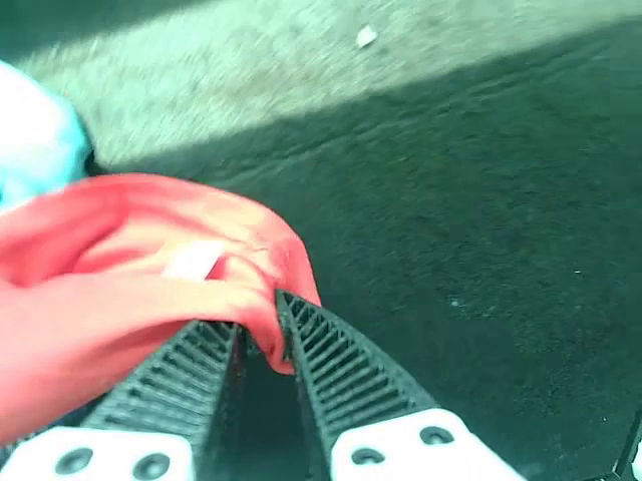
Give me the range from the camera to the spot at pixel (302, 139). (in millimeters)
The depth is 285mm.
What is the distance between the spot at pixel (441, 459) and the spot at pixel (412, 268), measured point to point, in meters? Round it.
Straight line: 0.21m.
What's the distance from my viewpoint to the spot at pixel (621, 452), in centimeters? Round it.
26cm or so.
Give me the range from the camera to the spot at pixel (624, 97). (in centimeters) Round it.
About 26cm from the camera.
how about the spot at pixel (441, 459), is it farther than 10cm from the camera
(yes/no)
No
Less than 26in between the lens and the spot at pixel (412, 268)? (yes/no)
Yes
